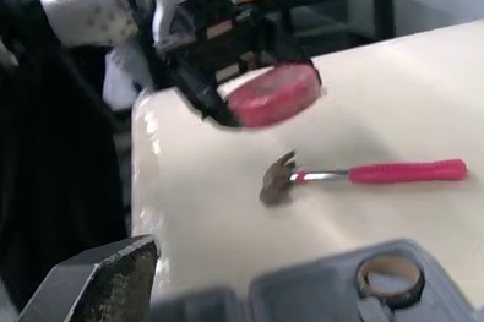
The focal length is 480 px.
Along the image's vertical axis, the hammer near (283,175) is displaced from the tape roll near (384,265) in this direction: up.
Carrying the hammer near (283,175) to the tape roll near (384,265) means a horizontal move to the right in the frame.
